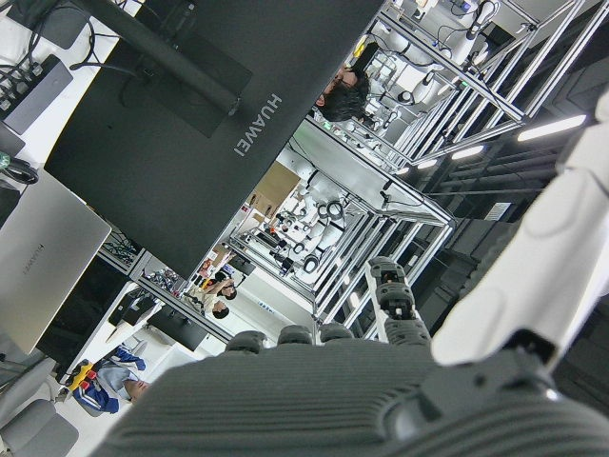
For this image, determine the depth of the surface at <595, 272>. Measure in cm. 8.8 centimeters.
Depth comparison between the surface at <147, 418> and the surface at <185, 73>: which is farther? The surface at <185, 73>.
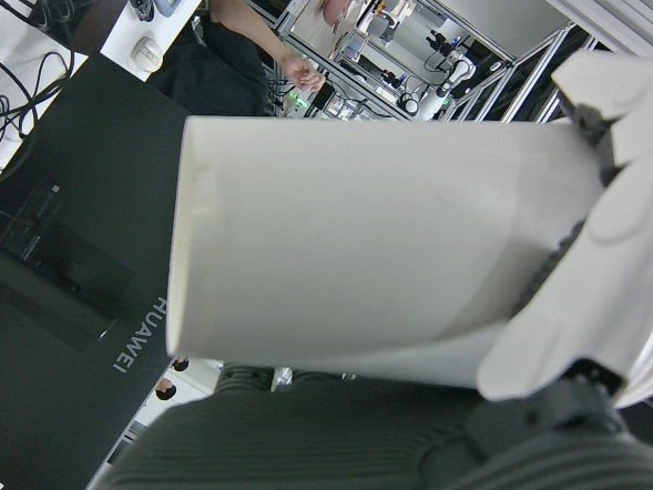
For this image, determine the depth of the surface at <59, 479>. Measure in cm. 65.7 centimeters.
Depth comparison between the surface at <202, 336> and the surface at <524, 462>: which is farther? The surface at <202, 336>.
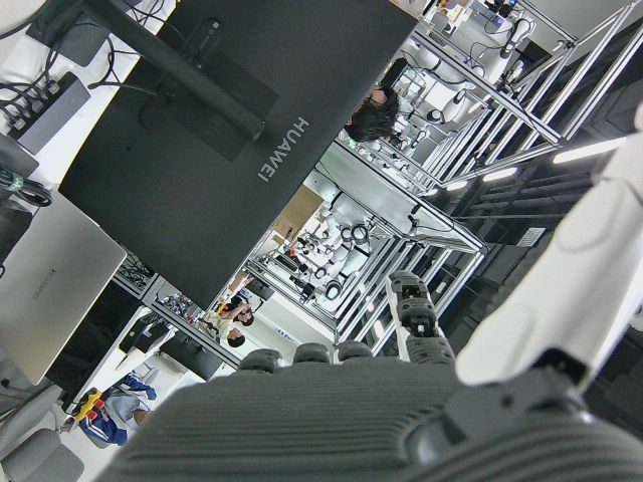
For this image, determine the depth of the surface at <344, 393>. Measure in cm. 10.7 centimeters.
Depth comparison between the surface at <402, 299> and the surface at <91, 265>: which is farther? The surface at <91, 265>.
